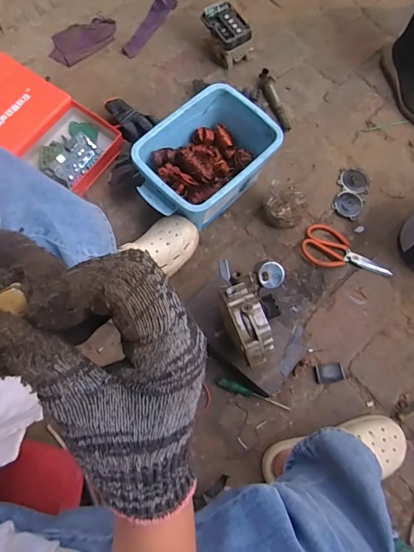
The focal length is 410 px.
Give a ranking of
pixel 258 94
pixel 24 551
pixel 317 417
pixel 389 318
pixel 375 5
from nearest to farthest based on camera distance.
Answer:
pixel 24 551, pixel 317 417, pixel 389 318, pixel 258 94, pixel 375 5

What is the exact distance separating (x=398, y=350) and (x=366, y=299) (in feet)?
0.380

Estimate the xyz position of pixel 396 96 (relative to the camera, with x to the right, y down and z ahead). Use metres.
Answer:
(0.462, -0.439, 0.992)

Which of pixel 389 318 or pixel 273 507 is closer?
pixel 273 507

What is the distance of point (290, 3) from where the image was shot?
1.106 meters

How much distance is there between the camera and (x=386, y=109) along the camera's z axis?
98.7 cm

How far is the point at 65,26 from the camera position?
108.8cm

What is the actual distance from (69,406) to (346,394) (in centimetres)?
68.7

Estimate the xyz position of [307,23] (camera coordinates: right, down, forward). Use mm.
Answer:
(269, -676, 1086)

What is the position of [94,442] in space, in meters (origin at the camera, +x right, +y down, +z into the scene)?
(-0.051, 0.076, 0.185)

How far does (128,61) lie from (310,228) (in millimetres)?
642

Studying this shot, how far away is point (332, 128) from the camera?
3.174 ft

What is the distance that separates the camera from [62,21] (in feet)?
3.566

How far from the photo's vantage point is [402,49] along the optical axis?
94.3 cm

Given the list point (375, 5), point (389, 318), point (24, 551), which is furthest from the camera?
point (375, 5)

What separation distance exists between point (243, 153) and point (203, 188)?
0.147 meters

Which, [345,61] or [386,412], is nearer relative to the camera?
[386,412]

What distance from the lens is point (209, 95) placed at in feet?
2.688

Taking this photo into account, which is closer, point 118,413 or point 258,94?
point 118,413

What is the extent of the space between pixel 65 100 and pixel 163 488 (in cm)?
91.3

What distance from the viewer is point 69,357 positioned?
18.1 centimetres

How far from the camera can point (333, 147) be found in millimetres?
948

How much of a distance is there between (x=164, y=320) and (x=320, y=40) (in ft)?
3.751
